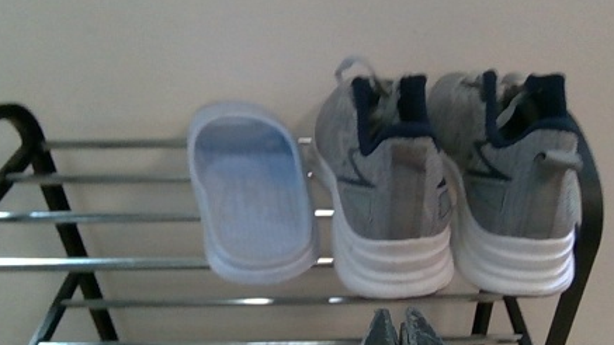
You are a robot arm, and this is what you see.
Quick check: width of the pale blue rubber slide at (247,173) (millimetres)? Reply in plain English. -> Measured across, the pale blue rubber slide at (247,173) comes to 85mm.
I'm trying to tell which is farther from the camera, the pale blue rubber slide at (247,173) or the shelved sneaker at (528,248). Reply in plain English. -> Comparing how far the pale blue rubber slide at (247,173) and the shelved sneaker at (528,248) are from the camera, the farther is the pale blue rubber slide.
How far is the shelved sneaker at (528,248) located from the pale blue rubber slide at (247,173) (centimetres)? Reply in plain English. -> Going straight from the shelved sneaker at (528,248) to the pale blue rubber slide at (247,173) covers 23.3cm.
